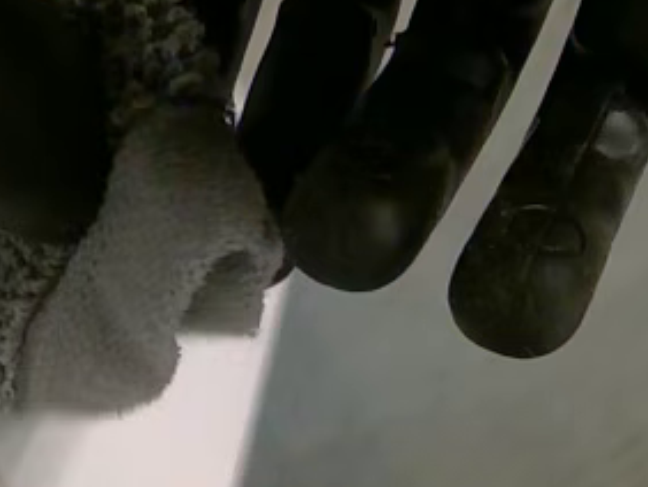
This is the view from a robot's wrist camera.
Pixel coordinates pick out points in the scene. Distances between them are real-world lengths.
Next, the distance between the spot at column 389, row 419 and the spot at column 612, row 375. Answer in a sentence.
Measured point to point, the spot at column 389, row 419 and the spot at column 612, row 375 are 18.6cm apart.
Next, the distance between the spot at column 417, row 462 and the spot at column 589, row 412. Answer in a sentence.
Measured point to point, the spot at column 417, row 462 and the spot at column 589, row 412 are 15.6cm apart.
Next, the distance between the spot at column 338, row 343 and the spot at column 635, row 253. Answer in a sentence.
Measured point to point, the spot at column 338, row 343 and the spot at column 635, row 253 are 23.7cm apart.
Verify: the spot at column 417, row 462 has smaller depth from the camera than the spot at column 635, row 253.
no
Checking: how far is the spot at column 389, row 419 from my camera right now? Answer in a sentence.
From where the picture was taken, the spot at column 389, row 419 is about 79.1cm away.
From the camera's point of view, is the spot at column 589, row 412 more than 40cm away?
yes
